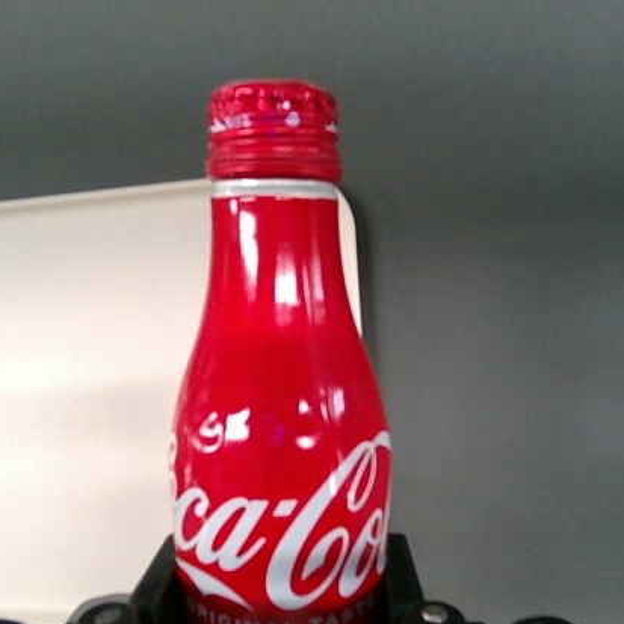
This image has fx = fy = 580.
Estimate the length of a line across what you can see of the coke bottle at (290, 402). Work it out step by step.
True span ≈ 4.1 cm
Edge pixels: (179, 402), (381, 402)
Span in the image = 381 − 179 = 202 px
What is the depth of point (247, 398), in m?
0.108
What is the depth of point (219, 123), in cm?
11.0
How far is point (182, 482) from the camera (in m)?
0.118
